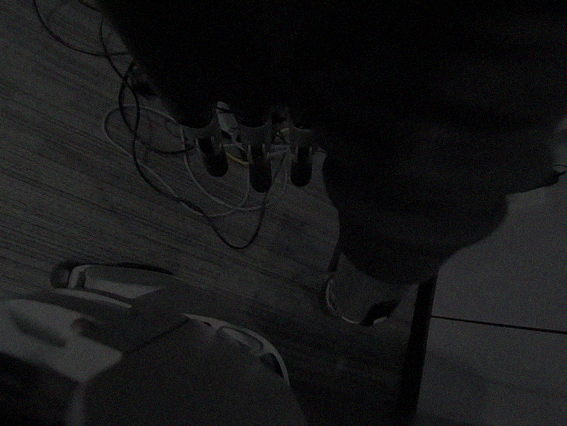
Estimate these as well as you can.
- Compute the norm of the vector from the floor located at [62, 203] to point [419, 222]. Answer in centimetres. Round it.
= 69
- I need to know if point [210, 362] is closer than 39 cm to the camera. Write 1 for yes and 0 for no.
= 1
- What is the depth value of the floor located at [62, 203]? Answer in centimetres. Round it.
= 55
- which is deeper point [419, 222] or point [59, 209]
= point [59, 209]
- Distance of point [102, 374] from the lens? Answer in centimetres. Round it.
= 14
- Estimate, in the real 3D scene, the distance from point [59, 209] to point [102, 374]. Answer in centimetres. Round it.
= 56
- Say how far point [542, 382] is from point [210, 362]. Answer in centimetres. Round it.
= 68
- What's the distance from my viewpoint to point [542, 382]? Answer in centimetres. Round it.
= 52
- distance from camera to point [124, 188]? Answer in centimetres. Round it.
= 59
